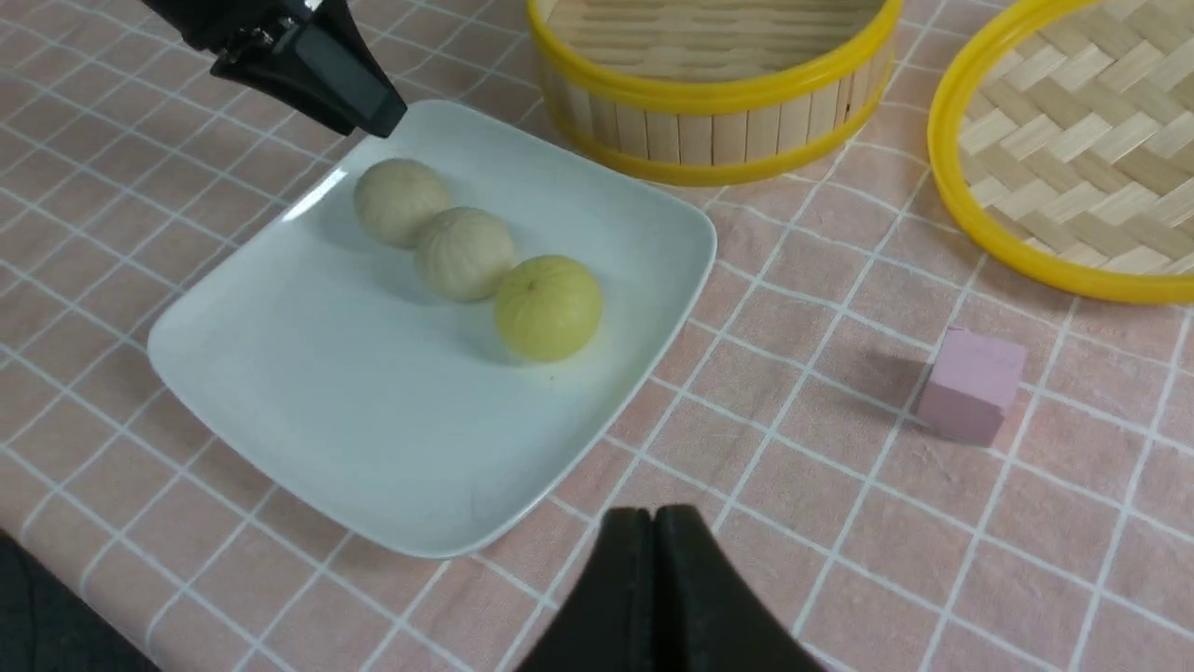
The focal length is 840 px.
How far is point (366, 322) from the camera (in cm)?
45.9
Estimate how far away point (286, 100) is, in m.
0.424
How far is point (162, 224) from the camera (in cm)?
52.7
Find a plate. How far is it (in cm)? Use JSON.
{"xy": [374, 420], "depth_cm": 42.2}
